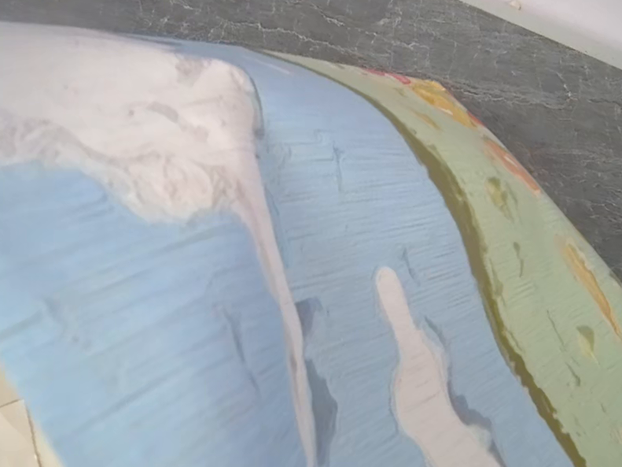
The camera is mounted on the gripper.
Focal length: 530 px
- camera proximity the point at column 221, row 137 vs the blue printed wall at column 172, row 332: blue printed wall at column 172, row 332
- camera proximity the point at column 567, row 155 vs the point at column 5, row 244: point at column 5, row 244
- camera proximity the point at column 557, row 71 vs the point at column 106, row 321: point at column 106, row 321
